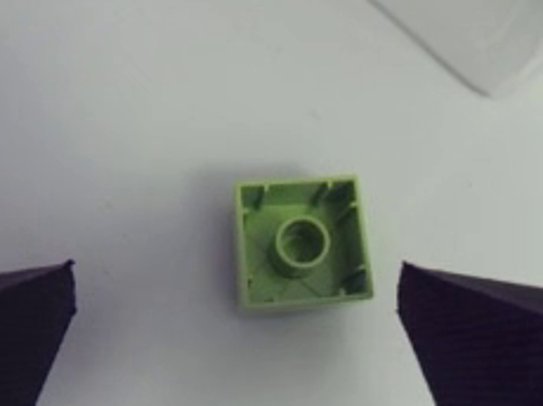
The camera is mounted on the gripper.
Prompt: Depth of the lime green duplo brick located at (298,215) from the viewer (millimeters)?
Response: I'd estimate 128 mm.

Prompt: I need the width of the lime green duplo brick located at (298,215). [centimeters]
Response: 3.2 cm or so.

